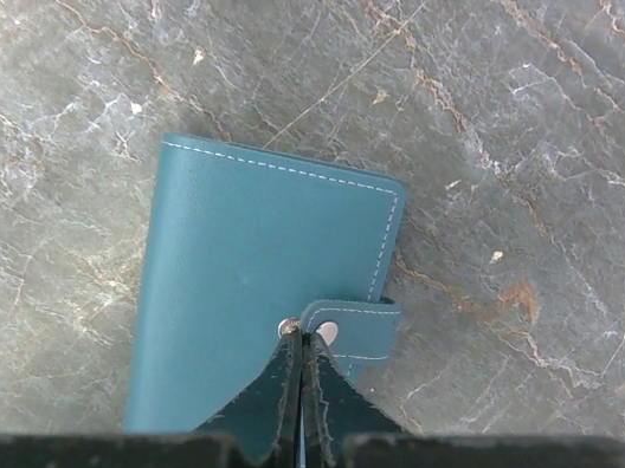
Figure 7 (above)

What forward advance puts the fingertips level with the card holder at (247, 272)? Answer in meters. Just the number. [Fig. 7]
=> 0.020
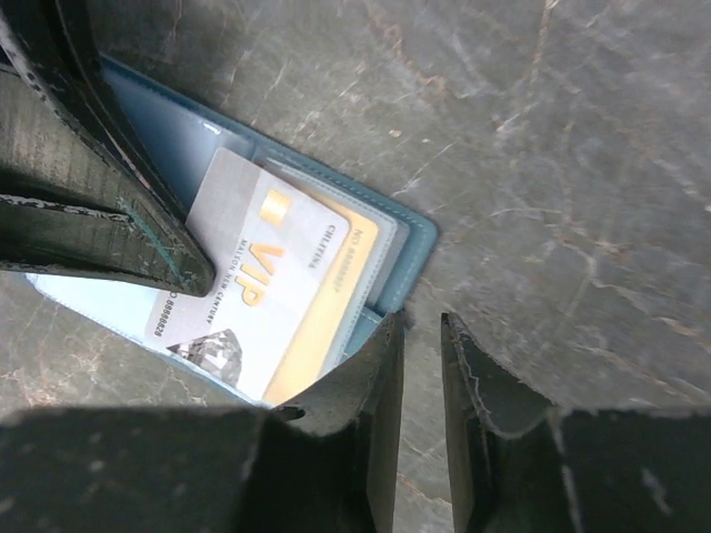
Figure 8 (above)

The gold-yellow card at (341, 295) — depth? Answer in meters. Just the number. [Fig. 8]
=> 0.173
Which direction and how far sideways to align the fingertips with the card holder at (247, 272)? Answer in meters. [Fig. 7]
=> left: 0.016
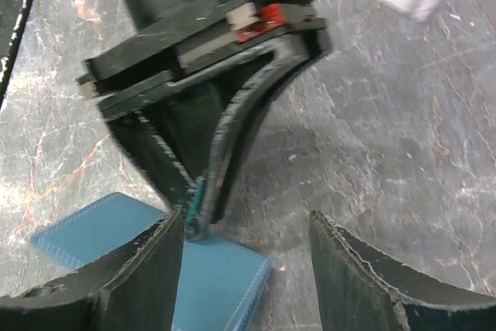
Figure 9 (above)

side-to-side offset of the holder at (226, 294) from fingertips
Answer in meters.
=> left: 0.010
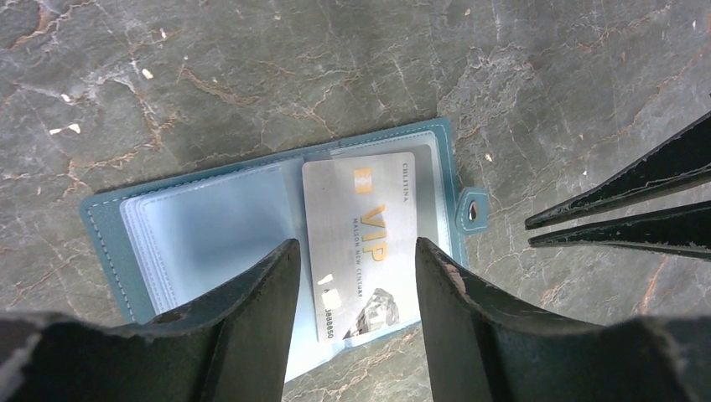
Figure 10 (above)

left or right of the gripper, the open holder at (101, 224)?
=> left
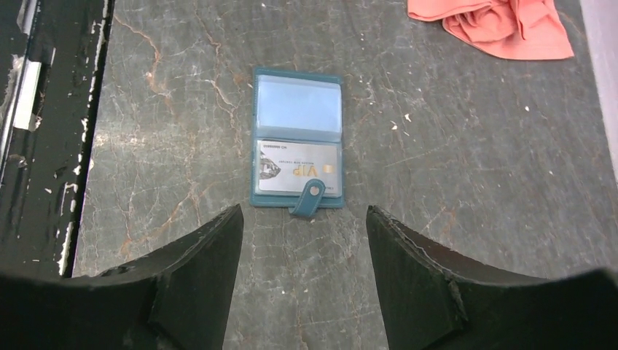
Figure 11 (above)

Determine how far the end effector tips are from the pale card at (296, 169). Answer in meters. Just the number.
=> 0.192
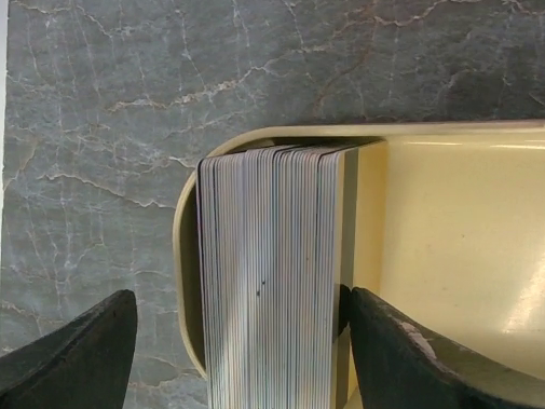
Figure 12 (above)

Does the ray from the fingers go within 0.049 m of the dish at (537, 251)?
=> no
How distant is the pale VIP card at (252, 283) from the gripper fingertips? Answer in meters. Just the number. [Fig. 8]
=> 0.070
